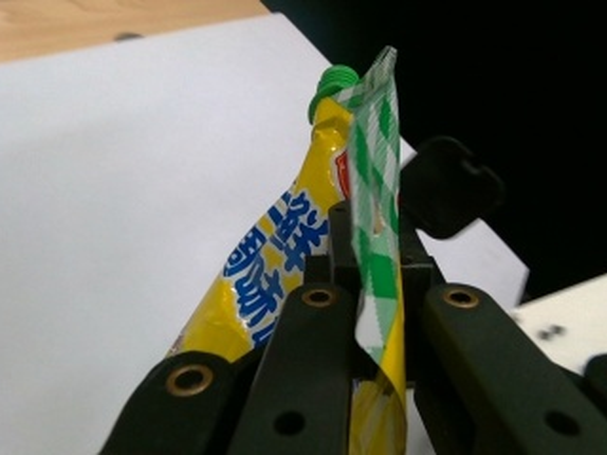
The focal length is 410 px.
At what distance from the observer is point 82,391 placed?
0.808 ft

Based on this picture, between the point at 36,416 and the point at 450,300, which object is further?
the point at 36,416

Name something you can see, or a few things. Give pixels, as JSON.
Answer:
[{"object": "checked strip", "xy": [376, 200]}, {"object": "green cap", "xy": [334, 80]}]

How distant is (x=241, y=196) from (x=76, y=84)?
0.542ft

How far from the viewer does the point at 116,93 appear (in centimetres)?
36.9

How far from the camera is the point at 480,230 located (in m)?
0.553

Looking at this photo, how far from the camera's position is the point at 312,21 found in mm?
720

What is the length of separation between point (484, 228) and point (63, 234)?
0.497 metres

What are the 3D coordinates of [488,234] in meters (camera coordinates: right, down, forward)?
(0.256, 0.009, 0.558)

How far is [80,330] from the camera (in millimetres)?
262

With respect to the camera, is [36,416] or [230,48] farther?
[230,48]

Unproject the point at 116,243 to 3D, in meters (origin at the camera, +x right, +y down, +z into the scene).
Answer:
(-0.134, 0.012, 0.302)

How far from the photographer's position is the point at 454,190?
0.311m

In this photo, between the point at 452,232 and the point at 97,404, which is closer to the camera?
the point at 97,404

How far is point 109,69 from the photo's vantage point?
0.379 meters

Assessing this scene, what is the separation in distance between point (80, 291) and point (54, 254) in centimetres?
3.0

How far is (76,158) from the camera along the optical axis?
31.9 cm

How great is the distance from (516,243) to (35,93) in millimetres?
1081
